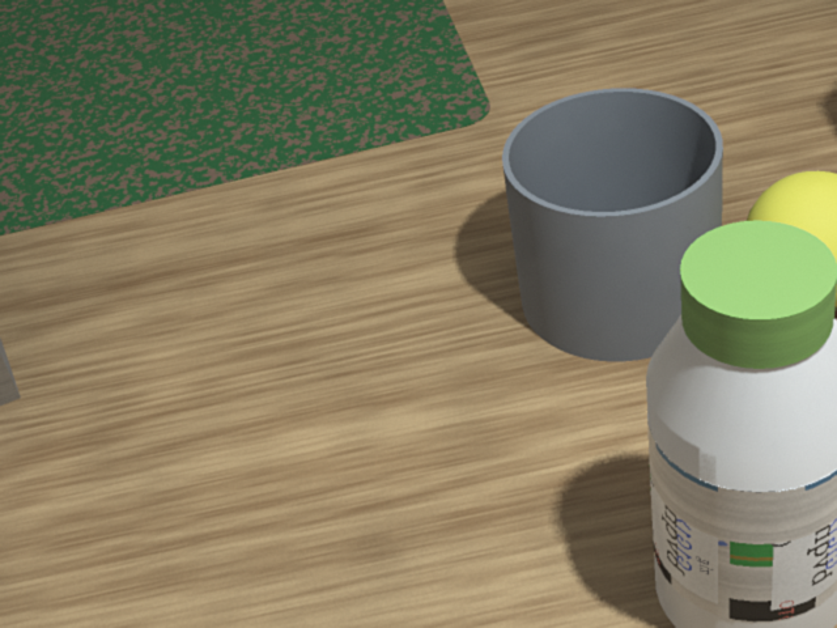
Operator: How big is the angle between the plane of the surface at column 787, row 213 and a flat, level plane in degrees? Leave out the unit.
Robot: 36
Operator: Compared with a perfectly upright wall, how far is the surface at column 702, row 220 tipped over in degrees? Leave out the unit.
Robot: 0
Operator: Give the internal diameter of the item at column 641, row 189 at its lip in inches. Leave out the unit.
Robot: 2.3
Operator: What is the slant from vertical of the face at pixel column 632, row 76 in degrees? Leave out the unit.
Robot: 90
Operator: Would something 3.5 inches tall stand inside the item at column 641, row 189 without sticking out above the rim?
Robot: nope
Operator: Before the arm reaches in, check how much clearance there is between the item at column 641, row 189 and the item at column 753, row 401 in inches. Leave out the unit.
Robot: 2.3
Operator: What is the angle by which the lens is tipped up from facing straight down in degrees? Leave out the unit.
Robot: 49
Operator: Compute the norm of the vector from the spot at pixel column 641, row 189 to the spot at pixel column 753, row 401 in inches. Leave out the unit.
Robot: 6.5
